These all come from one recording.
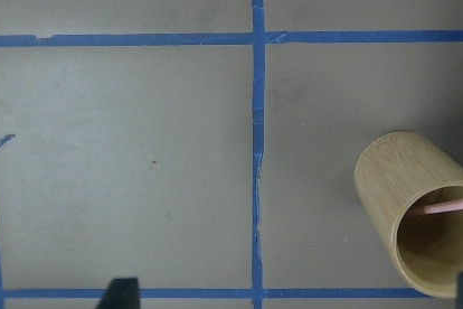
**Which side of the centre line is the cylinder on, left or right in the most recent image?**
Right

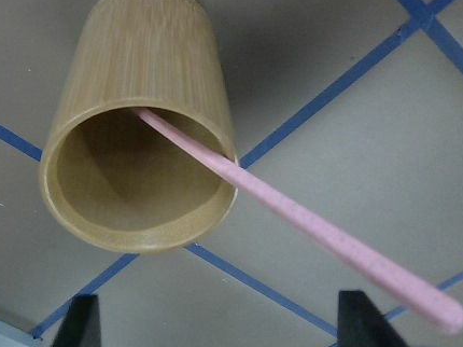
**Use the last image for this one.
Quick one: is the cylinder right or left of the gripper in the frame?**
Left

